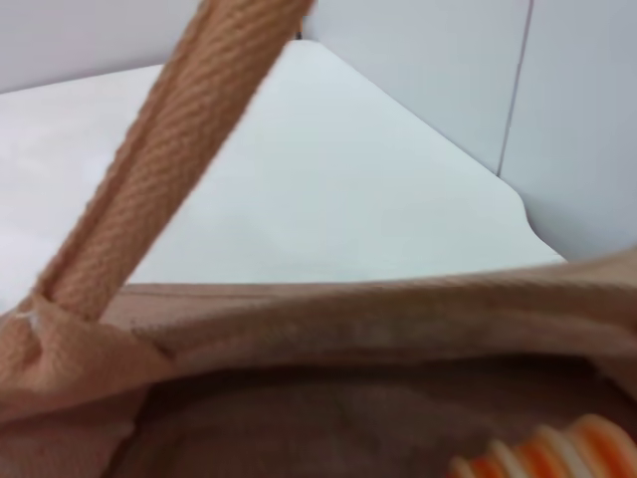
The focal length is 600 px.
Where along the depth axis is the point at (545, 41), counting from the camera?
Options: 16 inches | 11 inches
16 inches
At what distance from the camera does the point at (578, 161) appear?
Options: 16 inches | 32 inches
16 inches
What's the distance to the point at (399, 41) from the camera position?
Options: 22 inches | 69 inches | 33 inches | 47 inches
22 inches
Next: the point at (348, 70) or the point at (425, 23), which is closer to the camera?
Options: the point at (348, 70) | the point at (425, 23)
the point at (425, 23)
